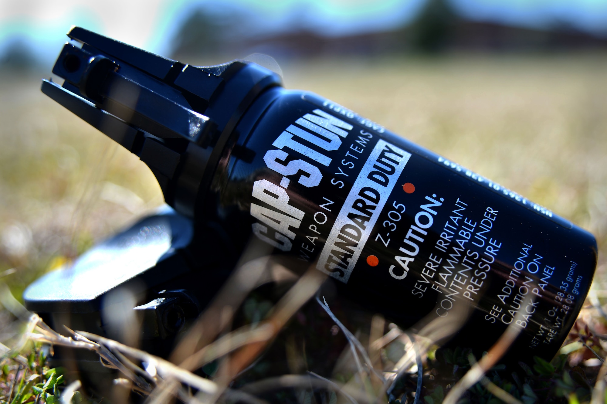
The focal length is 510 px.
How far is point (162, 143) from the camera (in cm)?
11.0
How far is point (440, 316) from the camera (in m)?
0.10
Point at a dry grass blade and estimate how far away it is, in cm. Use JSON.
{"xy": [157, 364], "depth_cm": 8.8}
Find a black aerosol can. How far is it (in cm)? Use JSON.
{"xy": [331, 198], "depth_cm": 10.3}
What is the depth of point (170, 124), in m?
0.10
